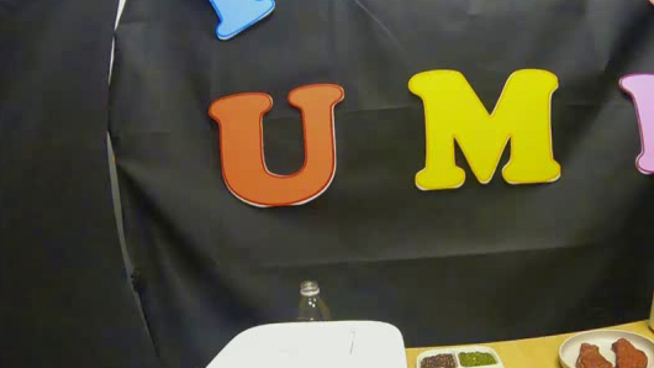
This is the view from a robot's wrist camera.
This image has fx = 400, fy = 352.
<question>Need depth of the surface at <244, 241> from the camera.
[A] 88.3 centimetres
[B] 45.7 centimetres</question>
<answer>A</answer>
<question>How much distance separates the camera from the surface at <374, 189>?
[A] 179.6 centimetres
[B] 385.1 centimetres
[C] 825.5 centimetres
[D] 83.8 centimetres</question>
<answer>D</answer>
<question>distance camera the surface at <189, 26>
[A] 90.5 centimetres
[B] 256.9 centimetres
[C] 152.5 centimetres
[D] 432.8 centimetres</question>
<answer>A</answer>
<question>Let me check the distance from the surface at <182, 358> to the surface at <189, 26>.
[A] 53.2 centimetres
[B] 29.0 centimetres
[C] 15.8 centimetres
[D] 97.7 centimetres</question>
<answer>D</answer>
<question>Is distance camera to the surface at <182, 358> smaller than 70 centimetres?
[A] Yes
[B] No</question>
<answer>B</answer>
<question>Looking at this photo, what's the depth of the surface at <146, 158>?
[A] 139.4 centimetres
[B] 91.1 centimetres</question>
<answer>B</answer>
